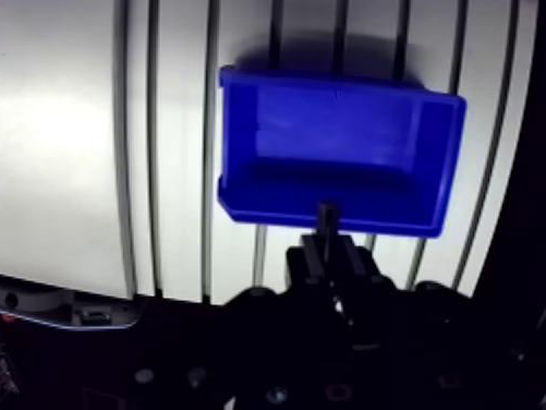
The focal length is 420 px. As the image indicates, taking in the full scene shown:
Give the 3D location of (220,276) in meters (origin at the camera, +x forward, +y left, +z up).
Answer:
(0.397, 0.050, -0.069)

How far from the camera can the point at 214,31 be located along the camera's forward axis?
31.5 cm

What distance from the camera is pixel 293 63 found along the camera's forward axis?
31.8 centimetres

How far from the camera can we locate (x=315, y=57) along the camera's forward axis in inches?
12.38

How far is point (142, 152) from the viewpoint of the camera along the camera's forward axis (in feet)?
1.16

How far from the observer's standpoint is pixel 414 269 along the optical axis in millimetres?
393

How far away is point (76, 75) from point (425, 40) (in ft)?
0.95

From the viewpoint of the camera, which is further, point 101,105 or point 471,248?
point 471,248

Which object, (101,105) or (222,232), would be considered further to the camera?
(222,232)

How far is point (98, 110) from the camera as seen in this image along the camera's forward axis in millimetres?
326

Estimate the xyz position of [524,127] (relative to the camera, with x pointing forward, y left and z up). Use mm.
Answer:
(1215, -856, 264)

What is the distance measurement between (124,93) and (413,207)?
254 millimetres

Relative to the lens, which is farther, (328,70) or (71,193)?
(71,193)

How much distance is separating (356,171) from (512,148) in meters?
0.15

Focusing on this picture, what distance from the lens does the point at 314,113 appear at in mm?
331

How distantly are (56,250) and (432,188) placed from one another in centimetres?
35.3

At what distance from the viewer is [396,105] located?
325 mm

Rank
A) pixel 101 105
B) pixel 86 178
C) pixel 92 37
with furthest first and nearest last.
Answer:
pixel 86 178 > pixel 101 105 > pixel 92 37

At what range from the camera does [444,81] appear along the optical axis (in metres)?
0.32

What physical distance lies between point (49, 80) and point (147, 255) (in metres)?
0.19

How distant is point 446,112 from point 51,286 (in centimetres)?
42.6

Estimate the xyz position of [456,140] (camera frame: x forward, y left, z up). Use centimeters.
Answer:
(26.3, -12.5, 4.4)

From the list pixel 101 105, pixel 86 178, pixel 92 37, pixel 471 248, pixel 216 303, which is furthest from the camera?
pixel 216 303
